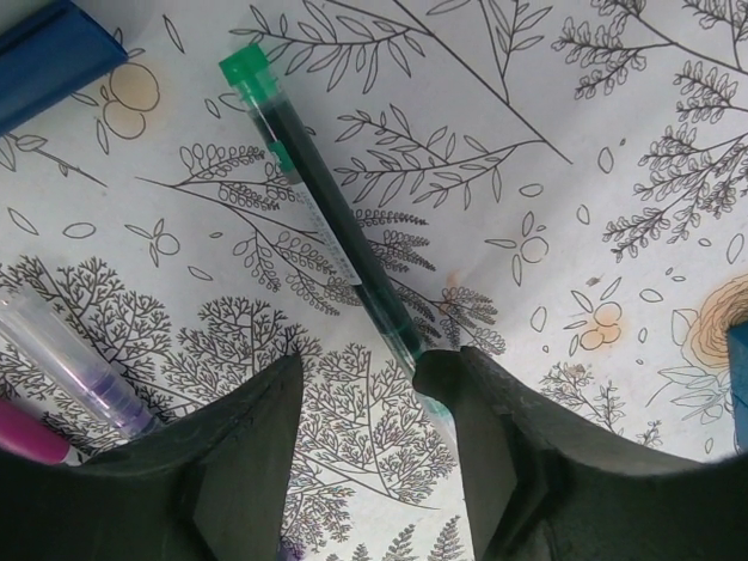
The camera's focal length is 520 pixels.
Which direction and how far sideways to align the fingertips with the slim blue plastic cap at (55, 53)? Left by 0.059 meters.
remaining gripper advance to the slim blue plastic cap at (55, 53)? Approx. 0.014 meters.
